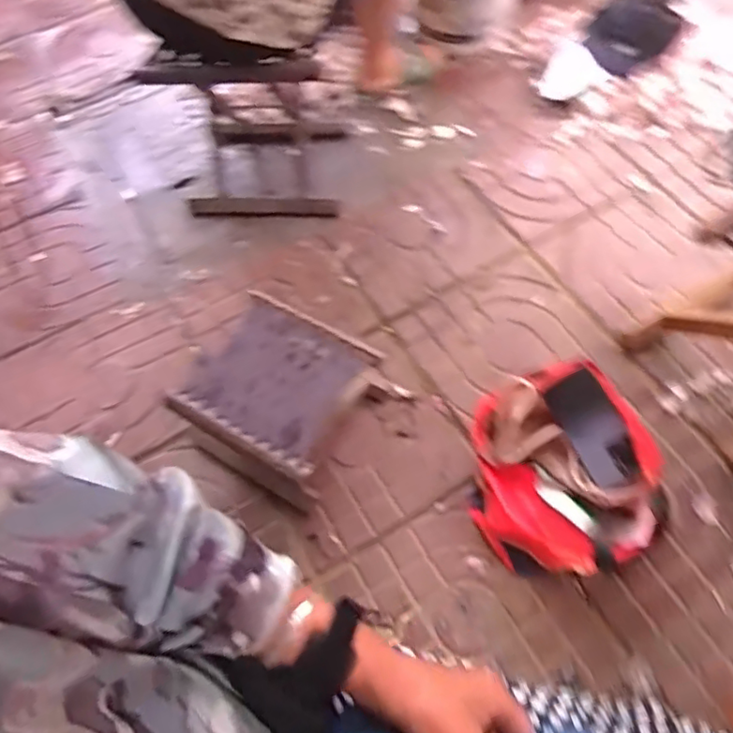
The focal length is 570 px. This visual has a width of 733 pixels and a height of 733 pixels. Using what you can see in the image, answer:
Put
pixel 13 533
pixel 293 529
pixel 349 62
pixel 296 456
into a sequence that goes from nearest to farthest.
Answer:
pixel 13 533, pixel 296 456, pixel 293 529, pixel 349 62

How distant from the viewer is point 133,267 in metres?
1.133

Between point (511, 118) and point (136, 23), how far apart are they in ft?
3.411

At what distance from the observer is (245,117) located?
1.280 m

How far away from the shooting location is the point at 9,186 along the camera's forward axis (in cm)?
125.3

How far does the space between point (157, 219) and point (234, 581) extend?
3.260 ft

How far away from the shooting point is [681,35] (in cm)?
118.5

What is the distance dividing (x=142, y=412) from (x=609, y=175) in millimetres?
1033

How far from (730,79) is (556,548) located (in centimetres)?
112.3

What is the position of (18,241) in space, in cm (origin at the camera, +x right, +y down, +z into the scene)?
(-71.9, -25.8, 117.4)

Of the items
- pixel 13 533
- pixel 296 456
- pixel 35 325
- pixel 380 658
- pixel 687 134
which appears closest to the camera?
pixel 13 533

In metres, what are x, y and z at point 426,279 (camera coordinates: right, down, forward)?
(0.114, -0.165, 1.085)

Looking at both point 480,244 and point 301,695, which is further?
point 480,244

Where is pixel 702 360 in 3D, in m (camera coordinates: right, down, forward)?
(0.567, -0.010, 0.960)

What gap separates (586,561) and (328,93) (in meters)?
1.128

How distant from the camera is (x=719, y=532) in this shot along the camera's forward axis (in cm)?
85.9

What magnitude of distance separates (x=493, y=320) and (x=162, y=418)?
1.992 ft

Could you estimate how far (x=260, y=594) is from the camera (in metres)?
0.373

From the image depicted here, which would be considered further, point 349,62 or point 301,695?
point 349,62

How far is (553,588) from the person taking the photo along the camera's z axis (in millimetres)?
813

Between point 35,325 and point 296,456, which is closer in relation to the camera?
point 296,456

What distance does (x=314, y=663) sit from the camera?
39.7cm

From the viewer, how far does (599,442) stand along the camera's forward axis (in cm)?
80.4
